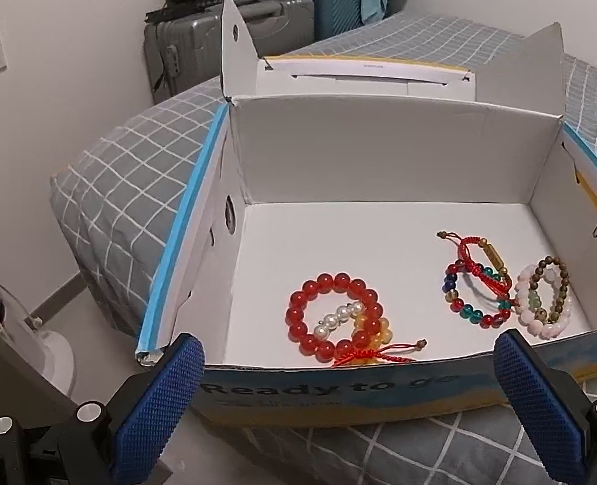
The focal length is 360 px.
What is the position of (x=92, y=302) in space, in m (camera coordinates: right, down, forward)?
(-0.653, 0.185, 0.994)

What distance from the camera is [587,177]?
25.0 centimetres

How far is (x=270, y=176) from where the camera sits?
1.158 feet

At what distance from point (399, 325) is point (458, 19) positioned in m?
1.278

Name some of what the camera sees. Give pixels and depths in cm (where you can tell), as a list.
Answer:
- red bead bracelet (333, 315)
- open white cardboard box (386, 142): 32.1 cm

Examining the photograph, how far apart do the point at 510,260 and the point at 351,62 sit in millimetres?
370

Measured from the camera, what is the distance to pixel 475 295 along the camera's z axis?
0.285 m

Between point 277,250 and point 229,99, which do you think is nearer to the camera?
point 229,99

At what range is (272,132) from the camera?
1.040ft

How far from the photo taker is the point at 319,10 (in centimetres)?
94.7

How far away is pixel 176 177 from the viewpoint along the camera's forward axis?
0.420m

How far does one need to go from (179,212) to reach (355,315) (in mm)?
154

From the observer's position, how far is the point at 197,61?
0.734 meters

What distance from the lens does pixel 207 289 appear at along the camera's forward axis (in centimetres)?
23.8

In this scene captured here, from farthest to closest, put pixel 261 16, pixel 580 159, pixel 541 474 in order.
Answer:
pixel 261 16, pixel 580 159, pixel 541 474

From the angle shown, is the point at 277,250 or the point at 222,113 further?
the point at 277,250

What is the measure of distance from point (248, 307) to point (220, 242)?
0.058 m

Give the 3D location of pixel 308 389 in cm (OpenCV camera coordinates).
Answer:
(0.3, 6.8, 15.7)
